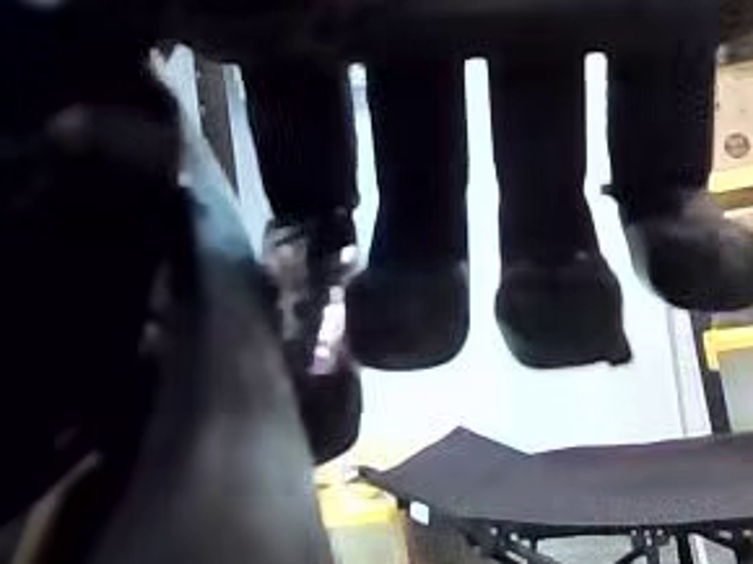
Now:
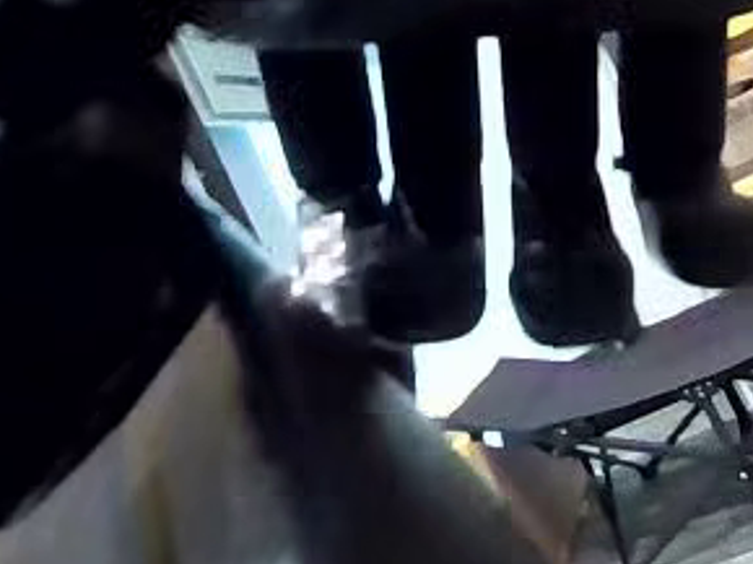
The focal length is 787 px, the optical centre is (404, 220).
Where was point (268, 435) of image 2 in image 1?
moved
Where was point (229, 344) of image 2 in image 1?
moved
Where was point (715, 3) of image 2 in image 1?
on the gripper
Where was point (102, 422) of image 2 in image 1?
on the gripper
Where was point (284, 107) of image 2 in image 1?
moved
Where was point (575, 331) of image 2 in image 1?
moved
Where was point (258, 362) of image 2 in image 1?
moved
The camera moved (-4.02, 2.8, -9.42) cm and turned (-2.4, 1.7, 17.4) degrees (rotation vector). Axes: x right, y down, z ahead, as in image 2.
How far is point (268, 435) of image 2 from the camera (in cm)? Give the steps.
Same point in image 1: it moved, so can't triangulate
Depth by eye ≈ 7.5 cm
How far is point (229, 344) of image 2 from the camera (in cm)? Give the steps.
Same point in image 1: it moved, so can't triangulate
Depth by eye ≈ 8.0 cm
